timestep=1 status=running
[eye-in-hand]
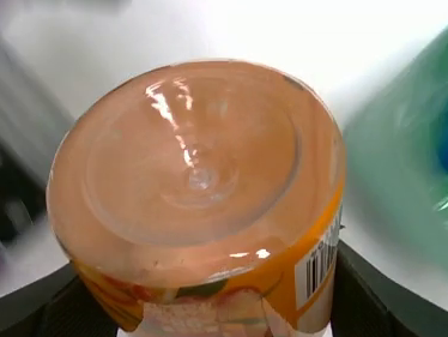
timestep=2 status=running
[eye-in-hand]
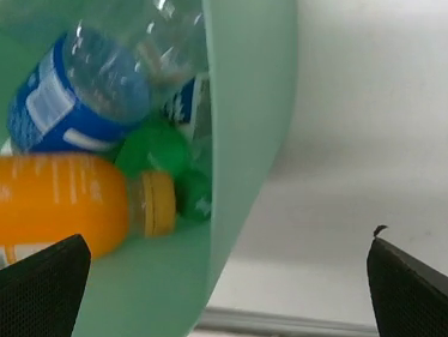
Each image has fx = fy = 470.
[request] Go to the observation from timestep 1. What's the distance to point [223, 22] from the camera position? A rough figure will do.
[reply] I'd say 502 mm.
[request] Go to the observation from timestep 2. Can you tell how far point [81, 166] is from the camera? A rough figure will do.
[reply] 265 mm, roughly.
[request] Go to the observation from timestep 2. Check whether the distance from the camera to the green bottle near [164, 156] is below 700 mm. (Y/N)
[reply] Y
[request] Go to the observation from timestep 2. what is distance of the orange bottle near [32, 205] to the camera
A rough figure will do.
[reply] That's 248 mm.
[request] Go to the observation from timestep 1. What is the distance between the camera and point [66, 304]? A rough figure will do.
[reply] About 92 mm.
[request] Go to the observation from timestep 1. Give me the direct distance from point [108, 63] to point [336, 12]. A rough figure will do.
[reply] Looks like 247 mm.
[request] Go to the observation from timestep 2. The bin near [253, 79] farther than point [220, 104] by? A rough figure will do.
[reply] The bin near [253, 79] is farther by 56 mm.
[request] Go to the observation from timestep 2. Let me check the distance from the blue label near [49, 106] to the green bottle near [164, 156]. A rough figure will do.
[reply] Estimated: 85 mm.
